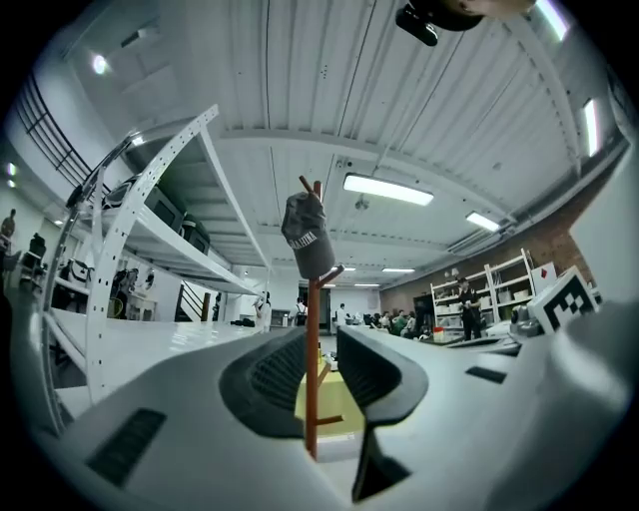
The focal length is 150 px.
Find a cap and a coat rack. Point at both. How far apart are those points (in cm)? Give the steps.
Cap: pixel (305, 233), depth ≈ 37.3 cm
Coat rack: pixel (316, 284), depth ≈ 39.8 cm
Difference across the image ≈ 13.8 cm
Depth difference = 39.8 - 37.3 = 2.5 cm
Straight-line distance = √(difference across the image² + depth difference²) = √(13.8² + 2.5²) = 14.0 cm
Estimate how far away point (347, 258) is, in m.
4.260
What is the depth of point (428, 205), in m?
2.132
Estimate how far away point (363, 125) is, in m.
1.159
